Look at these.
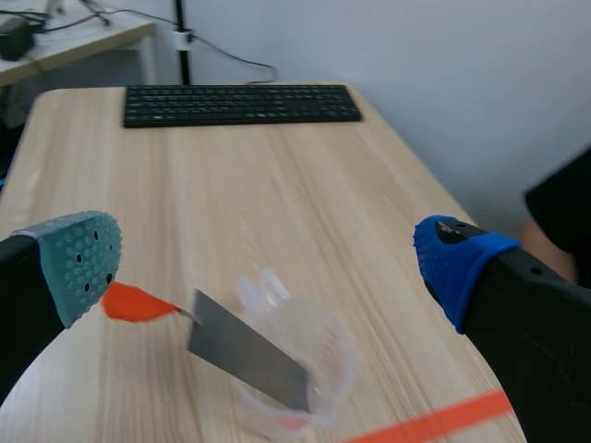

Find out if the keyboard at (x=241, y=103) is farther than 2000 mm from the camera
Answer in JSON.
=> {"value": false}
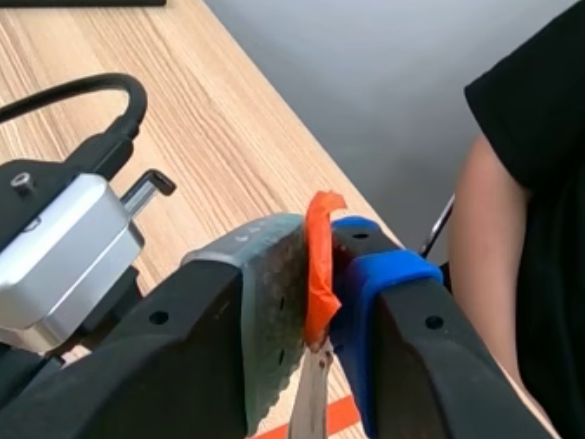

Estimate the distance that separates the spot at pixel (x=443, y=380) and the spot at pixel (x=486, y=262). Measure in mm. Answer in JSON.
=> {"value_mm": 650}
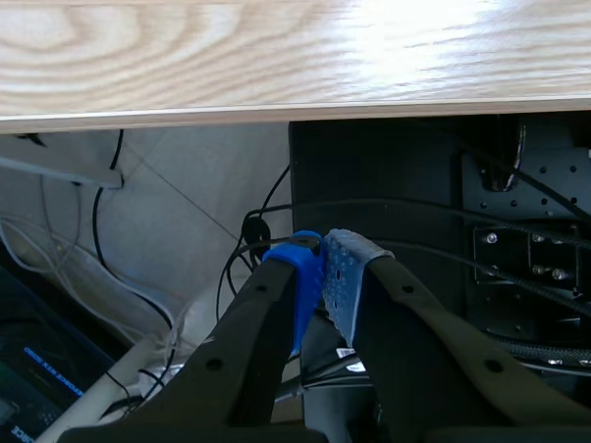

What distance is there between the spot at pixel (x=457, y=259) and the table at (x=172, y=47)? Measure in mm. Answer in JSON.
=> {"value_mm": 324}
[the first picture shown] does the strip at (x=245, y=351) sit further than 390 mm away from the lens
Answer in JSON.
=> {"value": false}
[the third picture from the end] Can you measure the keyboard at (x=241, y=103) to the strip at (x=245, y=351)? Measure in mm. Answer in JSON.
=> {"value_mm": 494}
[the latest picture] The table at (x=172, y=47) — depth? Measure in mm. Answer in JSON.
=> {"value_mm": 127}
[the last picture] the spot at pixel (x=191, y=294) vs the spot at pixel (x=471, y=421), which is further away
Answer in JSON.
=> {"value": "spot at pixel (x=191, y=294)"}
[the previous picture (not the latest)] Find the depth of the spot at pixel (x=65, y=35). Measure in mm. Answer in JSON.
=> {"value_mm": 681}
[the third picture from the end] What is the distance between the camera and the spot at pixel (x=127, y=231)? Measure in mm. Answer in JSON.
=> {"value_mm": 428}
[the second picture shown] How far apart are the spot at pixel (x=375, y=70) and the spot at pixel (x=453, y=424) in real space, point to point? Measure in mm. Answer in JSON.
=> {"value_mm": 883}
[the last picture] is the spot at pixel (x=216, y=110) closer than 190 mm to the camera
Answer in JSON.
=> {"value": true}
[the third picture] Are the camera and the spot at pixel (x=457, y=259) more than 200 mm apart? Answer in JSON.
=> {"value": true}
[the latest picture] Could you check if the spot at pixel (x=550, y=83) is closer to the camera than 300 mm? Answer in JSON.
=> {"value": true}
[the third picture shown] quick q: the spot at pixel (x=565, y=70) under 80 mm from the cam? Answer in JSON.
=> {"value": false}
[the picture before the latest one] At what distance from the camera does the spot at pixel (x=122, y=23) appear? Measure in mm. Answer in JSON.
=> {"value_mm": 718}
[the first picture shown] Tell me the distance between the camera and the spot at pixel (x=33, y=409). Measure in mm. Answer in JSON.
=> {"value_mm": 285}
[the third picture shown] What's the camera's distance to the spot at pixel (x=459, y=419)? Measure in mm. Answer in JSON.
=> {"value_mm": 64}
